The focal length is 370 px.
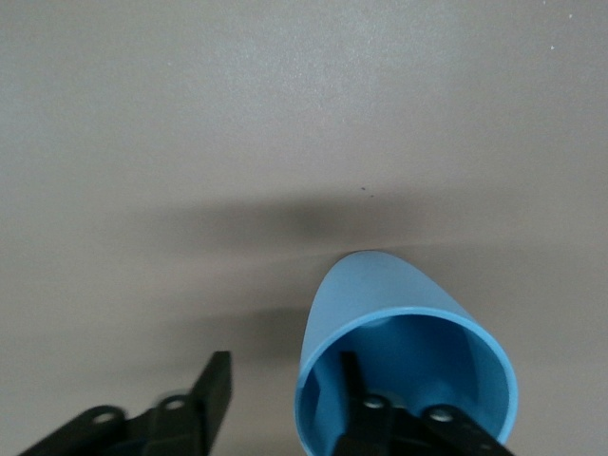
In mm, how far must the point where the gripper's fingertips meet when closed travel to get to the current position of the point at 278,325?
63

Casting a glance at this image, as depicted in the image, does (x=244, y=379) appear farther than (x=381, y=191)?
Yes

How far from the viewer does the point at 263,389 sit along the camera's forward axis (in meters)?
0.240

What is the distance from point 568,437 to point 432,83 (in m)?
0.251

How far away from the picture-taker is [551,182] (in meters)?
0.200

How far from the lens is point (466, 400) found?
0.477 feet

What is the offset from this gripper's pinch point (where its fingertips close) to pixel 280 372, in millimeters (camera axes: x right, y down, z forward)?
(-7, 28, 72)

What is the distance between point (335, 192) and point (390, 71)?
67 millimetres

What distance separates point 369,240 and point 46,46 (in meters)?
0.196

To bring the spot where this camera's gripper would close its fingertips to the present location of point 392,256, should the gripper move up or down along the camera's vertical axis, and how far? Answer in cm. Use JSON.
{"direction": "up", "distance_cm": 4.9}

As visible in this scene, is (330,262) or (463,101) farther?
(330,262)

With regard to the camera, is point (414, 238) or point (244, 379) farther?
point (244, 379)

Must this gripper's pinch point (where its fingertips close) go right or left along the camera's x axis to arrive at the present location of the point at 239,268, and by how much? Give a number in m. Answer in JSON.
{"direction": "left", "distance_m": 0.029}

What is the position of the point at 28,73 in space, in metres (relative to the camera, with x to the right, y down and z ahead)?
(-0.143, -0.081, 0.188)

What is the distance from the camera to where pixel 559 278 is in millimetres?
216

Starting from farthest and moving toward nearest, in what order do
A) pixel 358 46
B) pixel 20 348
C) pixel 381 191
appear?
pixel 20 348, pixel 381 191, pixel 358 46

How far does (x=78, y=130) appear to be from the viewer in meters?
0.195

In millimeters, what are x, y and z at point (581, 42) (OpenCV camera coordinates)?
(135, -94, 180)

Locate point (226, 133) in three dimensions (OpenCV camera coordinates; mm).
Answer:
(-43, -52, 195)

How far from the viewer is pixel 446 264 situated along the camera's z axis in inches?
8.44

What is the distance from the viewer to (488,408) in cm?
13.4

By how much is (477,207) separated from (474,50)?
81mm

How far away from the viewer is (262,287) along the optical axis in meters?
0.220

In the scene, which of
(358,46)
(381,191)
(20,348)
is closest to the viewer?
(358,46)

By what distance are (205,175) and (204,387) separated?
0.114 metres

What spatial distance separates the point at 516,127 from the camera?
0.630 feet
